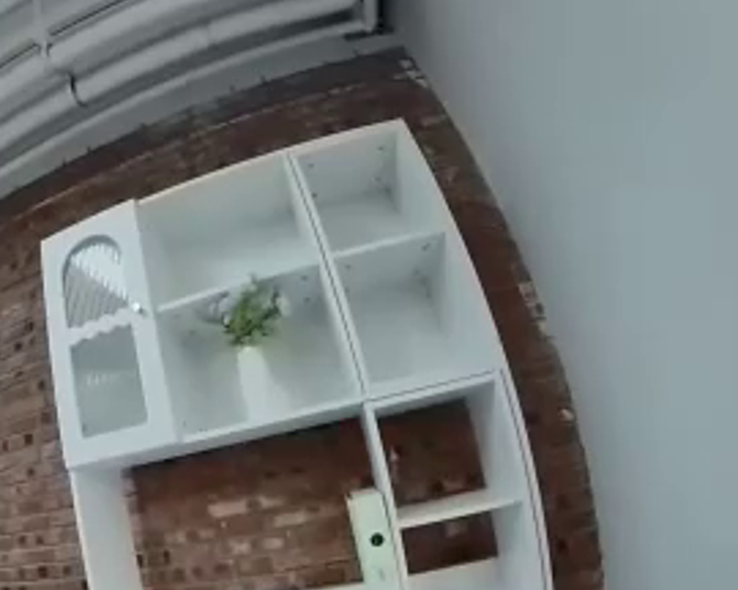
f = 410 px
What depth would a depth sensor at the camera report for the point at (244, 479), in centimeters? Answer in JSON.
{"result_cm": 104.2}
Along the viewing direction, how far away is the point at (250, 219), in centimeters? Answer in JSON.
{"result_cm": 122.8}
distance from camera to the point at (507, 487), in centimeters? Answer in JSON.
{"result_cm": 88.8}
